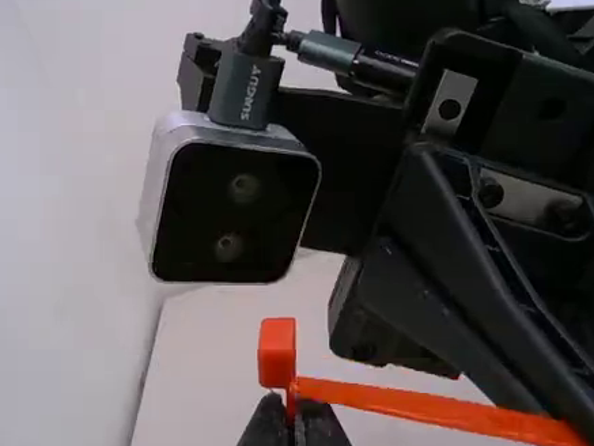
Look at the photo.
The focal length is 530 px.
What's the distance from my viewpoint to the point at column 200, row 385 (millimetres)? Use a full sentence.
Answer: Measured from the camera, the point at column 200, row 385 is 783 millimetres away.
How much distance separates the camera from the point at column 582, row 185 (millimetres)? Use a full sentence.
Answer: From where the picture was taken, the point at column 582, row 185 is about 143 millimetres away.
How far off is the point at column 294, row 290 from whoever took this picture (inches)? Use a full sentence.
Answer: The camera sees the point at column 294, row 290 at a depth of 37.1 inches.
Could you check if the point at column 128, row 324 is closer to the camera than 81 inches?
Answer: yes
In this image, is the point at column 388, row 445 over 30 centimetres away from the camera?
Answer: yes
